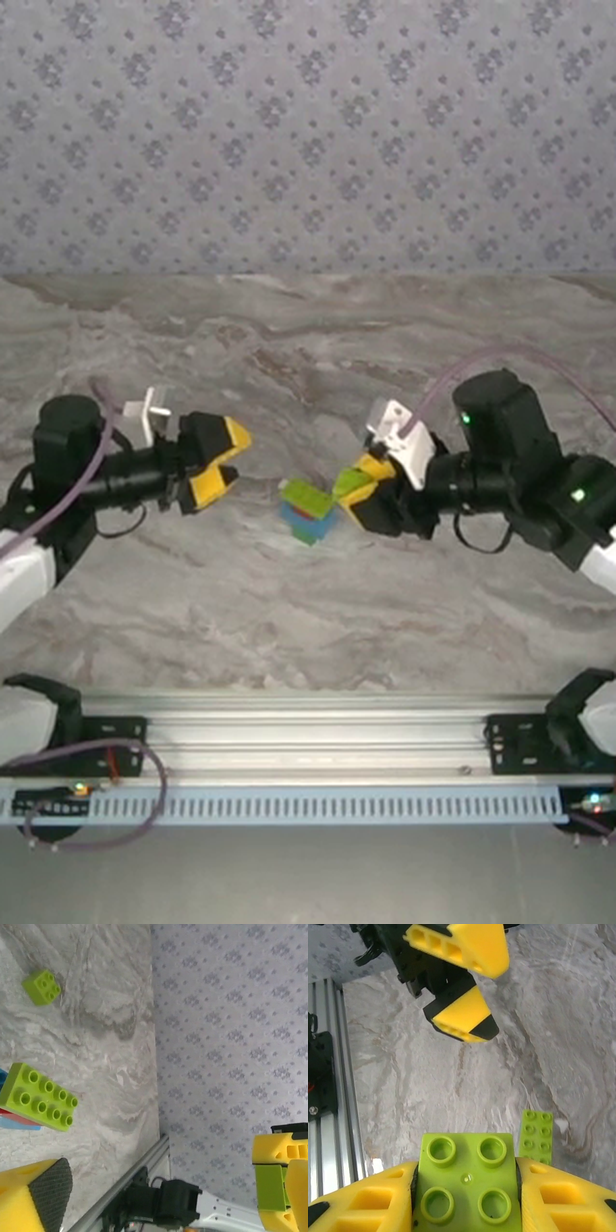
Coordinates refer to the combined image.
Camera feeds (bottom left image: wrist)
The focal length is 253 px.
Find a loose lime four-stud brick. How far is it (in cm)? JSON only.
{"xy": [41, 986], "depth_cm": 29.2}
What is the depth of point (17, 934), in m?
0.287
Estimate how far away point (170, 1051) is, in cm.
81.4
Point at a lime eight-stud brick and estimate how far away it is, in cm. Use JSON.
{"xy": [37, 1097], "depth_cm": 18.0}
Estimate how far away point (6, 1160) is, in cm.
27.0
